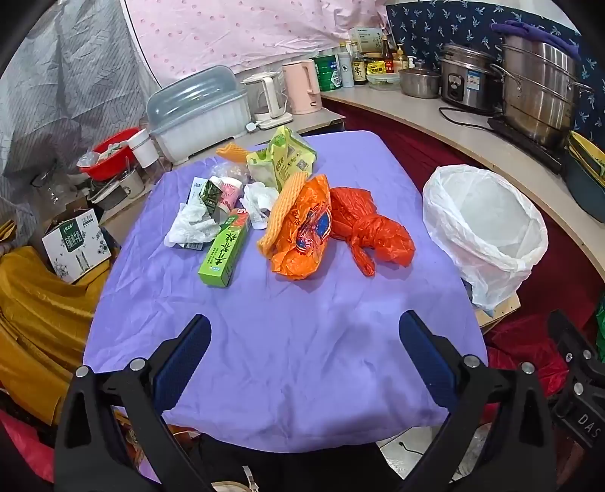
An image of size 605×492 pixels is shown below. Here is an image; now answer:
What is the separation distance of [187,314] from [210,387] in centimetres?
11.8

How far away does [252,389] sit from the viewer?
22.6cm

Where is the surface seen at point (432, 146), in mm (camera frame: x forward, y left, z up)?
(566, -382, 292)

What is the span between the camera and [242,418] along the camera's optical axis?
203mm

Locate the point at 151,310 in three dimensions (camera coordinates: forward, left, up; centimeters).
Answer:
(31.6, 25.2, -10.8)

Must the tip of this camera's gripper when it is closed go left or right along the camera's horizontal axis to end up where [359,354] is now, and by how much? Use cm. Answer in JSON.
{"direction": "right", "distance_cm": 6.3}

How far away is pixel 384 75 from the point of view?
0.793 meters

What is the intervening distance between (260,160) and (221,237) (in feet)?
0.567

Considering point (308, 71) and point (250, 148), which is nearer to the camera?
point (250, 148)

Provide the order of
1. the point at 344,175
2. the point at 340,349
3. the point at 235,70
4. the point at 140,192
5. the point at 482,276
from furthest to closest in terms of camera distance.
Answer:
the point at 235,70
the point at 140,192
the point at 344,175
the point at 482,276
the point at 340,349

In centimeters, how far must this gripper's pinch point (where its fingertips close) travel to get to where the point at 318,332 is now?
15.2

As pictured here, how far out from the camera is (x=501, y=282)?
250 mm

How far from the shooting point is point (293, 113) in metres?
0.899

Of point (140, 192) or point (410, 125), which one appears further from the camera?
point (140, 192)

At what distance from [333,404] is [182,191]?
1.923 ft

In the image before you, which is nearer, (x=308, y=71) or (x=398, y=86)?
(x=308, y=71)

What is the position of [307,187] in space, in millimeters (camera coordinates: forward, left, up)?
(338, -7, 87)

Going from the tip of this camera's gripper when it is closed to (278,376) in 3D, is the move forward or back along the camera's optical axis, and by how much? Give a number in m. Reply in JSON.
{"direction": "forward", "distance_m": 0.104}

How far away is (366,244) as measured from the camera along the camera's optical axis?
0.306 meters

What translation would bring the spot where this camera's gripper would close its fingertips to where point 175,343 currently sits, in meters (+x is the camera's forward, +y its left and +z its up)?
(-0.053, 0.051, -0.005)

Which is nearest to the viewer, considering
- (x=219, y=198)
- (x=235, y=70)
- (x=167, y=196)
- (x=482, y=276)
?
(x=482, y=276)

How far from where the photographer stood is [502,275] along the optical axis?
0.243 m

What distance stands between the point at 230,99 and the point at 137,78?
1.540 ft

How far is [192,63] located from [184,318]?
99.7cm

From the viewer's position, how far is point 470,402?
1.72 inches

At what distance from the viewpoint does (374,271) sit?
0.301m

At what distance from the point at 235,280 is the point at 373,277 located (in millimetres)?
199
